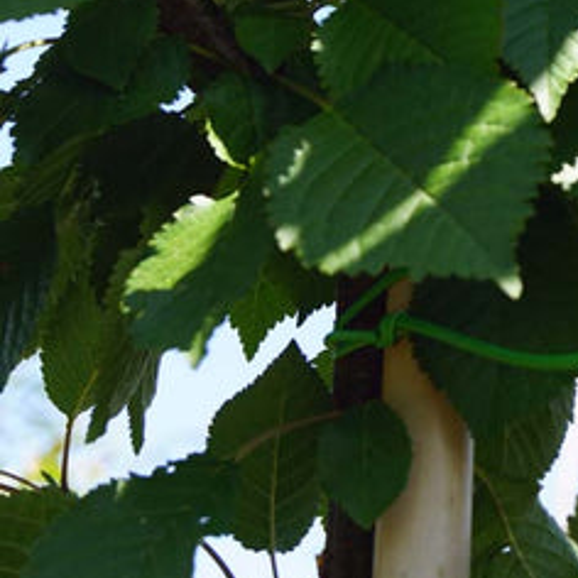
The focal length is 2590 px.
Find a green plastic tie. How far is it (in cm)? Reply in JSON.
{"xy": [488, 346], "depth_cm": 88.9}
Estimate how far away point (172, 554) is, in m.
0.874
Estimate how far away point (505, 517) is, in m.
1.012
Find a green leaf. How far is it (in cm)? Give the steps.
Location: (410, 175)
Edges: (270, 206), (544, 148)
Span in pixels = √((544 - 270)² + (206 - 148)²) = 280 px
Physical span ≈ 9.0 cm
Distance from the camera = focal length × physical span / span in pixels = 2590 × 9.0 / 280 = 83.2 cm
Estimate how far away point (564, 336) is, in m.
0.894
